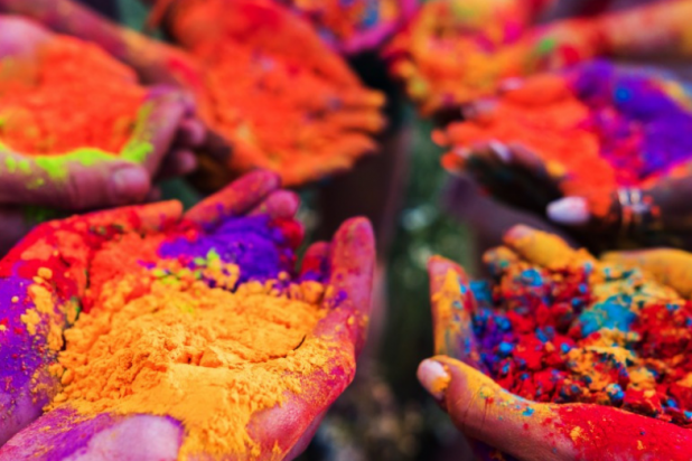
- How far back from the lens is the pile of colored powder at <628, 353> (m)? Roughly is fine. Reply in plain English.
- The distance between the lens and the pile of colored powder at <628, 353> is 0.30 m.
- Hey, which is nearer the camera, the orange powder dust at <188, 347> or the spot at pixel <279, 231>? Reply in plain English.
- Checking the orange powder dust at <188, 347> against the spot at pixel <279, 231>, the one with less depth is the orange powder dust at <188, 347>.
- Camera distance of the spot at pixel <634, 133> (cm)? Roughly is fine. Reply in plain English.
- The spot at pixel <634, 133> sits 41 cm from the camera.
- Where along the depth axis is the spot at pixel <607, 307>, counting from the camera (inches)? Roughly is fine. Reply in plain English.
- The spot at pixel <607, 307> appears at a camera distance of 12 in.
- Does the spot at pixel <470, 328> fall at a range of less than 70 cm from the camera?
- Yep
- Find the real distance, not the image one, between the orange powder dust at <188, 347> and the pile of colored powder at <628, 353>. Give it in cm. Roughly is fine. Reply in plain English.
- From the orange powder dust at <188, 347> to the pile of colored powder at <628, 353> it is 17 cm.
